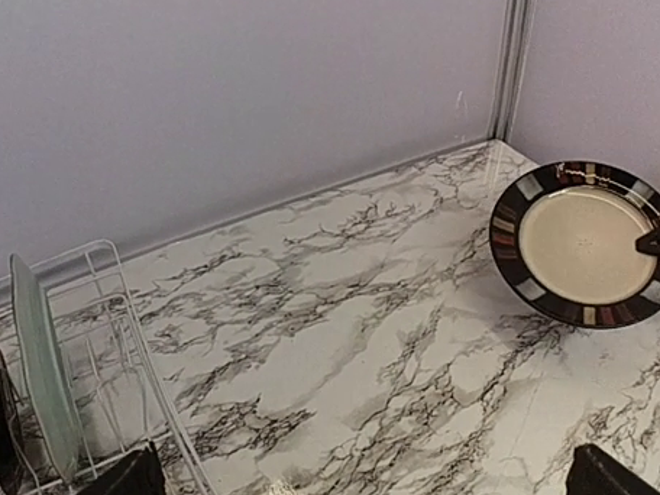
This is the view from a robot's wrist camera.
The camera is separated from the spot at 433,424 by 43 cm.
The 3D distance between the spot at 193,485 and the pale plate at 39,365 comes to 18 cm.
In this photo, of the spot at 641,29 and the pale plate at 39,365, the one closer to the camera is the pale plate at 39,365.
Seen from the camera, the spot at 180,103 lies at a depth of 57 cm.
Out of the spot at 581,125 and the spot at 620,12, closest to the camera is the spot at 620,12.
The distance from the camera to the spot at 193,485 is 39 cm.
